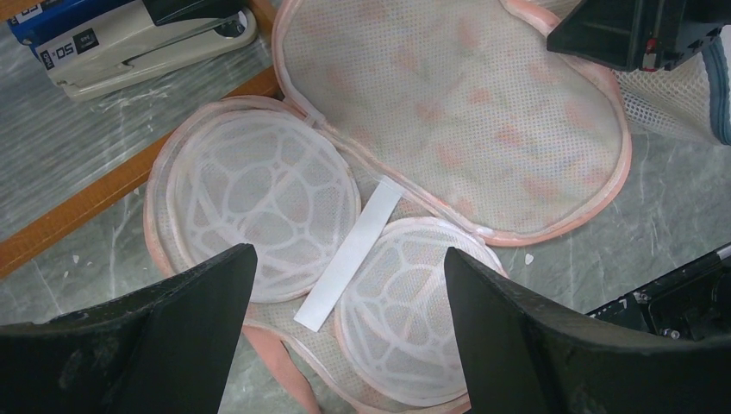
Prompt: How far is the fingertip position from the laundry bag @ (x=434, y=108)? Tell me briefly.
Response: Around 21.8 cm to the laundry bag @ (x=434, y=108).

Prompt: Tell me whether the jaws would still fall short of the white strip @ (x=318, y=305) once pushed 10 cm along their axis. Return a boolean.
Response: False

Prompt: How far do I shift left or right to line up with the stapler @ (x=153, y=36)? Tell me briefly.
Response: Looks like 14.7 cm left.

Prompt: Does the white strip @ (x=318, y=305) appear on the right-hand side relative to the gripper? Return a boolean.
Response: False

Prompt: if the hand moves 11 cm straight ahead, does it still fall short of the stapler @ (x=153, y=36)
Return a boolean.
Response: True

